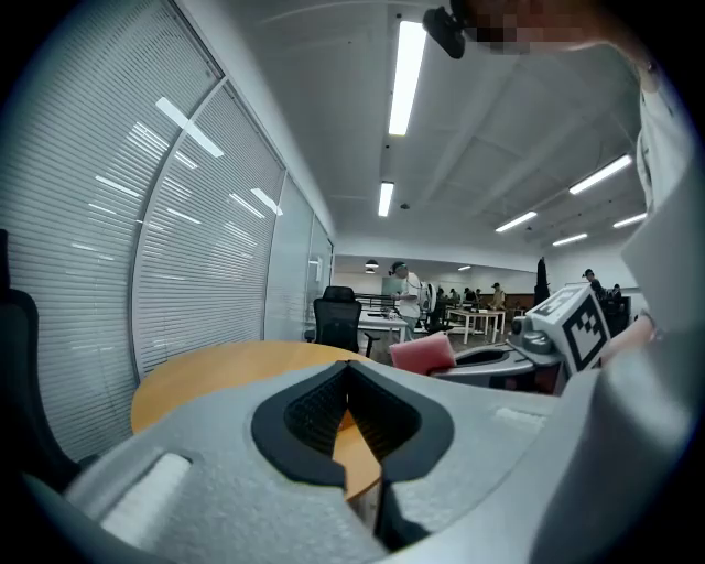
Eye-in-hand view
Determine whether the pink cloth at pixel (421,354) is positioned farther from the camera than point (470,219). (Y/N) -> N.
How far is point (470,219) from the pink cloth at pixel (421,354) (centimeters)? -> Roughly 615.1 cm.
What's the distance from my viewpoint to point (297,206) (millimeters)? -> Roughly 2108 mm.
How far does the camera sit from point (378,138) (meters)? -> Roughly 2.318 m.
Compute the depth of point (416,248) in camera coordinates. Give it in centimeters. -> Roughly 470.9 cm.
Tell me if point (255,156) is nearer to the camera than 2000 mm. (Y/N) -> Y.
